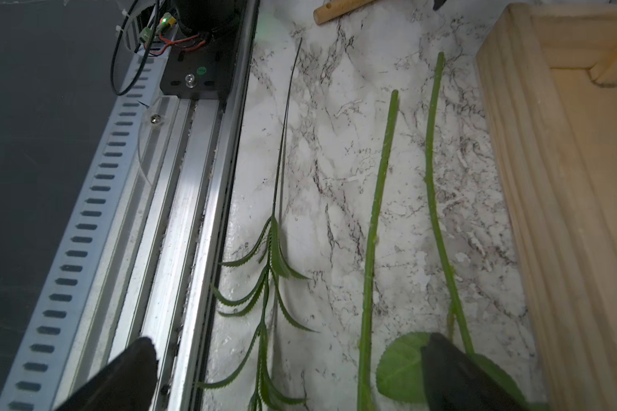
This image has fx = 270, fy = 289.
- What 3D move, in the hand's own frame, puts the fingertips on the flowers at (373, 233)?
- 6.3 cm right; 2.8 cm down; 11.6 cm forward
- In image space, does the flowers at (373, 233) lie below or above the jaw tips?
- above
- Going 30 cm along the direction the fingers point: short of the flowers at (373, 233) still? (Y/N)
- N
